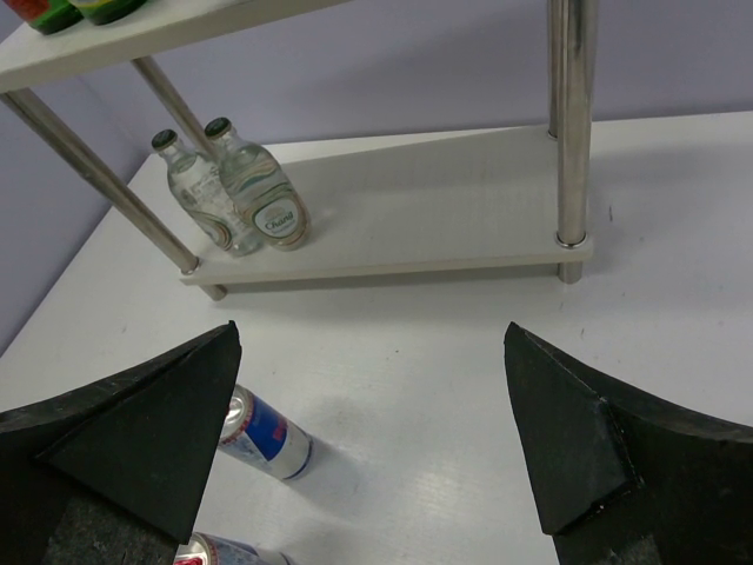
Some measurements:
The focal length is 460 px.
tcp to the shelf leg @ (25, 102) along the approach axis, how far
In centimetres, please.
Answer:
The shelf leg @ (25, 102): 29.2 centimetres.
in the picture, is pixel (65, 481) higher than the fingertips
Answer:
No.
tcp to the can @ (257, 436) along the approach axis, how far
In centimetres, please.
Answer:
The can @ (257, 436): 6.3 centimetres.
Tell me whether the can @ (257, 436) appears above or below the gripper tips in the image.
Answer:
In the image, the can @ (257, 436) is below the gripper tips.
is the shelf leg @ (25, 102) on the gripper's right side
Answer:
No
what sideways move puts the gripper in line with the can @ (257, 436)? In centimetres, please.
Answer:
10.2 centimetres left or so.
